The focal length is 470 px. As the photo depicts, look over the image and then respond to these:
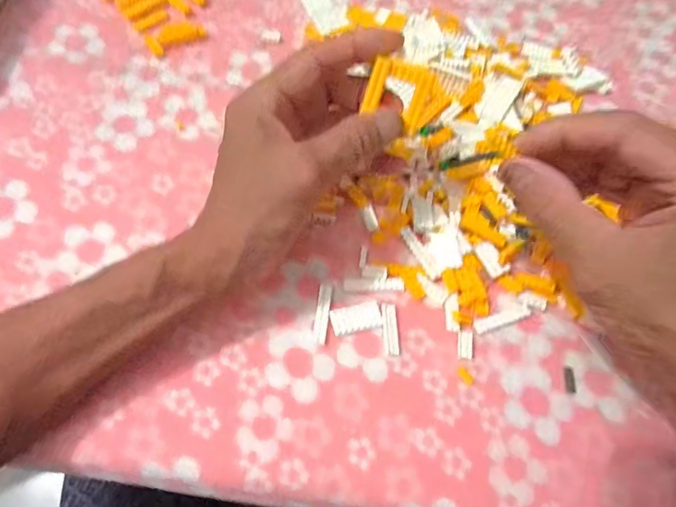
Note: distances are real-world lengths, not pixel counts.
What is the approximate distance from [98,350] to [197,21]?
302 millimetres

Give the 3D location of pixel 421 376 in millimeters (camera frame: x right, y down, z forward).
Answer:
(50, 76, 297)

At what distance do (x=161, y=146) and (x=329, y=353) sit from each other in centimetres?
19.7

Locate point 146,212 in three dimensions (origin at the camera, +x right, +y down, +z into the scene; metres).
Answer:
(-0.133, -0.028, 0.318)

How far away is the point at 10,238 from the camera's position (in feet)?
0.969

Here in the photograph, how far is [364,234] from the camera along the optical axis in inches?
13.04

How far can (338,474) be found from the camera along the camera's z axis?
0.871 ft

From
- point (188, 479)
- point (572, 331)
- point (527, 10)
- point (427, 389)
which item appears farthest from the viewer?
point (527, 10)

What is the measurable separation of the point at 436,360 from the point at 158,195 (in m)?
0.218

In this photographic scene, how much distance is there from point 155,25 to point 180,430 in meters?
0.329

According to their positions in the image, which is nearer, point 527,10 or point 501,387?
point 501,387

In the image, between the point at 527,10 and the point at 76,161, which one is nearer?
the point at 76,161

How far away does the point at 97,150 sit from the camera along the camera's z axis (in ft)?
1.094

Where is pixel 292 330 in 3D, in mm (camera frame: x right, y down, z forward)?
(-30, 49, 296)

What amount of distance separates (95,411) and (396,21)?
0.372m

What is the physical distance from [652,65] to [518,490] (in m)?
0.387

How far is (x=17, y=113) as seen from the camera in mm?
338

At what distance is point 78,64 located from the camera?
367mm

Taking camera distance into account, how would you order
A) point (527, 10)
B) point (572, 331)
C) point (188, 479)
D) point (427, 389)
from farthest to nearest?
point (527, 10) > point (572, 331) > point (427, 389) > point (188, 479)

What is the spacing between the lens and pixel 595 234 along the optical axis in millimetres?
222

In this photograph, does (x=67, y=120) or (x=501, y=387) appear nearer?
(x=501, y=387)

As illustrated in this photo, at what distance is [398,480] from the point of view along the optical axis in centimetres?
26.8

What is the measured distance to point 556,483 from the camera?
282 millimetres
